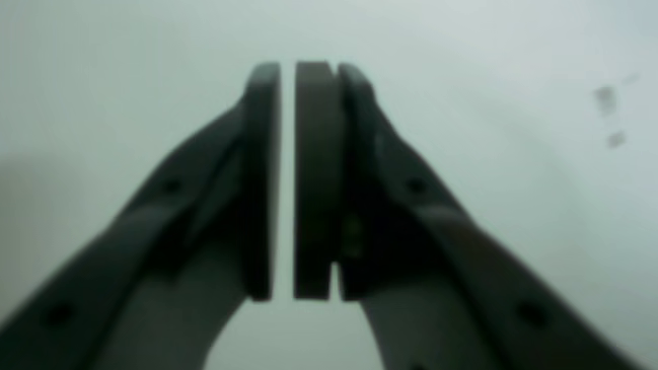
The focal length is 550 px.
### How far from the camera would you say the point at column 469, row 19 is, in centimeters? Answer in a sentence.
Looking through the camera, the point at column 469, row 19 is about 21.8 centimeters away.

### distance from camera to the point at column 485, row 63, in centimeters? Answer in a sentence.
From the lens, the point at column 485, row 63 is about 21.9 centimeters away.

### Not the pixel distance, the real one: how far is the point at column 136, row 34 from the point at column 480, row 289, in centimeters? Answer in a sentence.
A straight line from the point at column 136, row 34 to the point at column 480, row 289 would be 22.5 centimeters long.

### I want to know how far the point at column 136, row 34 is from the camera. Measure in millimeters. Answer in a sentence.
The distance from the camera to the point at column 136, row 34 is 248 millimeters.

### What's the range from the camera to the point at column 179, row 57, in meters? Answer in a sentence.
From the lens, the point at column 179, row 57 is about 0.245 meters away.

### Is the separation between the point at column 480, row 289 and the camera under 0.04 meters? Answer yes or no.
no

